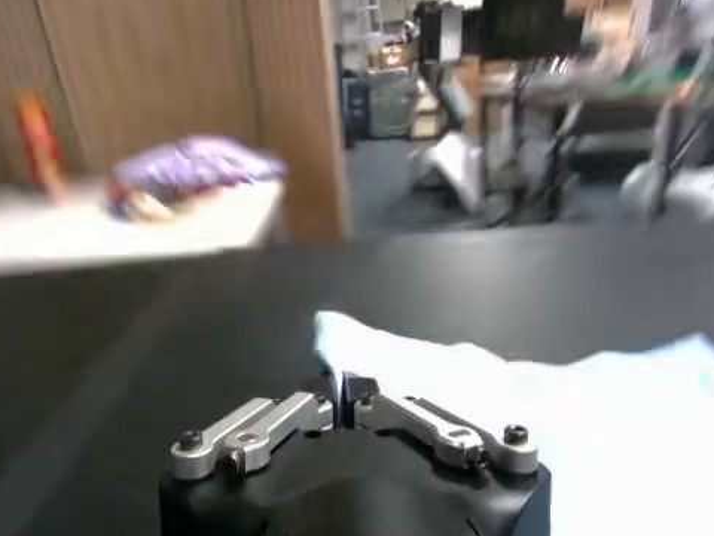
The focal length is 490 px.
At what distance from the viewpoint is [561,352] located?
36.8 cm

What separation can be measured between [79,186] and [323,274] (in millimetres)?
867

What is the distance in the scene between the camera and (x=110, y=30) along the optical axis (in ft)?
3.807

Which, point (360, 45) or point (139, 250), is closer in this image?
point (139, 250)

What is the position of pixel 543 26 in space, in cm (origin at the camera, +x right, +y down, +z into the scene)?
(71.8, -93.6, 196.5)

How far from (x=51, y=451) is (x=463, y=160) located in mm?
3243

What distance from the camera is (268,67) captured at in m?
1.204

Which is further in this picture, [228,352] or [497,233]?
[497,233]

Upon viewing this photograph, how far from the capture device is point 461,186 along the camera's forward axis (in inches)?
123.34

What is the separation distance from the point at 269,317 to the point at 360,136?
6.026 metres

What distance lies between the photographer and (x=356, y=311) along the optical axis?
1.454ft

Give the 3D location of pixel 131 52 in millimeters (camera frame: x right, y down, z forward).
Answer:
(-569, -541, 1194)

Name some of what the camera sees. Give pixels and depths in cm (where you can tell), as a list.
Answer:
- pale blue T-shirt (557,416)
- white table (23,237): 75.1 cm
- tall red can (37,137): 106.7 cm
- black table cover (37,365): 39.1 cm

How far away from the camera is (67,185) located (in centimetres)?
111.4

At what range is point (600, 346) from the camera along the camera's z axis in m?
0.372

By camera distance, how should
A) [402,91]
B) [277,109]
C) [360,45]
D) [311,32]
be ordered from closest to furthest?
[311,32] → [277,109] → [402,91] → [360,45]

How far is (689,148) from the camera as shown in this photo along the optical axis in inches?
111.88

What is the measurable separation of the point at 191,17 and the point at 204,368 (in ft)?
3.713
